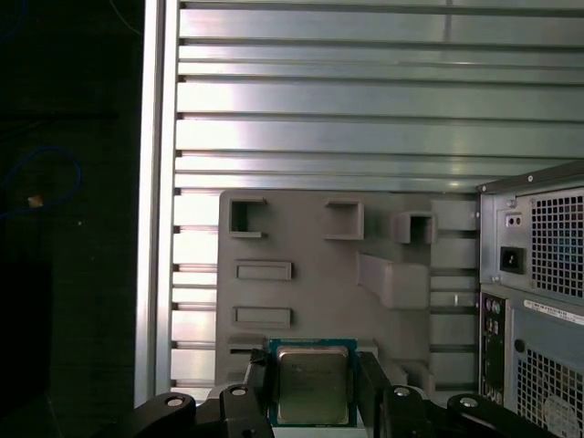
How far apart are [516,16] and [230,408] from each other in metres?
0.469

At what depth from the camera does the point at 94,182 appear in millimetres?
1225

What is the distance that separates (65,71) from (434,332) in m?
1.419

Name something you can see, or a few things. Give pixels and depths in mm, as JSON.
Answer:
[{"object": "cpu", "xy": [312, 388], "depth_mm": 148}, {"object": "grey holder plate", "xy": [310, 247], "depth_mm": 368}]

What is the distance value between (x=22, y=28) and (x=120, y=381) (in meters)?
1.256

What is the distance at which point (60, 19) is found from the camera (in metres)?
1.237

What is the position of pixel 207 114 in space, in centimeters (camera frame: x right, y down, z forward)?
(-9.0, -11.5, 38.0)

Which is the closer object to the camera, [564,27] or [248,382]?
[248,382]

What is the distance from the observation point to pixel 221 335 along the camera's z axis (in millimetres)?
365

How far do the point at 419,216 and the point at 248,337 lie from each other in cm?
20.4

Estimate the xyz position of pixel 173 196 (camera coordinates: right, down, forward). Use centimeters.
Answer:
(-12.4, -2.8, 37.8)

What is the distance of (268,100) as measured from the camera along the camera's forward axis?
38.0cm

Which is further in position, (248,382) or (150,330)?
(150,330)

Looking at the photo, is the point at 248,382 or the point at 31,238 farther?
the point at 31,238

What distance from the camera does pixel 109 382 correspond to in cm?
119.9

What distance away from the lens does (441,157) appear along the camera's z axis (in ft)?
1.242

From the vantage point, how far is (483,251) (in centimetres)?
37.0

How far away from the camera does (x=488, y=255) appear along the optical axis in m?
0.367
